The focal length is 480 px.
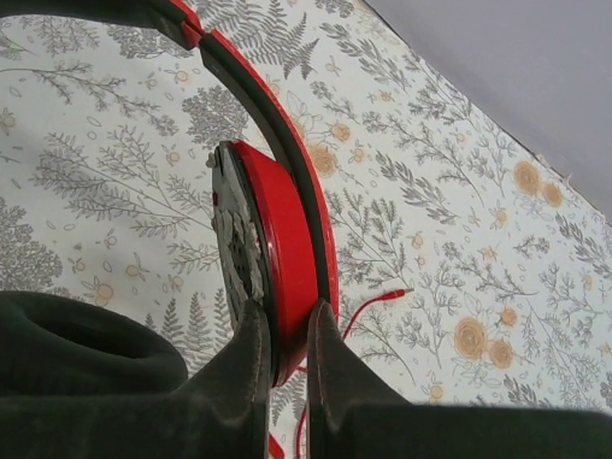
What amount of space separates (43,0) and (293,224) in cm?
11.5

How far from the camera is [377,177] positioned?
0.454 m

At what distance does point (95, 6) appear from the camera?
15.8 centimetres

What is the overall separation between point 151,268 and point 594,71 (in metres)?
0.447

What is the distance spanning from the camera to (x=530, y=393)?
0.470 metres

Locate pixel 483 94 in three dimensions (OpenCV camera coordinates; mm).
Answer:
(197, -149, 534)

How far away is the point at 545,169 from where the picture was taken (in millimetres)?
553

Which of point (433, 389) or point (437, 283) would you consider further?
point (437, 283)

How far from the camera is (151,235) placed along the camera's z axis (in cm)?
35.8

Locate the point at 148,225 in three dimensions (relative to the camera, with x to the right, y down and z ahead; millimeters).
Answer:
(-120, -3, 358)

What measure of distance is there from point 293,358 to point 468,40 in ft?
1.524

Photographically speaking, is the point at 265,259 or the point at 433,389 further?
the point at 433,389

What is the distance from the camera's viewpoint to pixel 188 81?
399 millimetres

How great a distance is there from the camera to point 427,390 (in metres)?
0.423

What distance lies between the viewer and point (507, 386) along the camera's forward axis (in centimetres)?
46.1

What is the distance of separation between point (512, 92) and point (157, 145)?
0.381 m

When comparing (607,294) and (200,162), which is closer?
(200,162)

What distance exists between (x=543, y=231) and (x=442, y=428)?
0.559 m

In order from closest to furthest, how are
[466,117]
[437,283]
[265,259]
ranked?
[265,259]
[437,283]
[466,117]

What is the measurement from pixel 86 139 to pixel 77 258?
0.299 feet

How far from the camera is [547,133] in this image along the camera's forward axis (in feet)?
1.777

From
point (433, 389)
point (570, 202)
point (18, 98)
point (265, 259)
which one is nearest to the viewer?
point (265, 259)

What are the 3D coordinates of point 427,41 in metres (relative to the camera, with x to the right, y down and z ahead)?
(0.129, -0.200, 0.516)
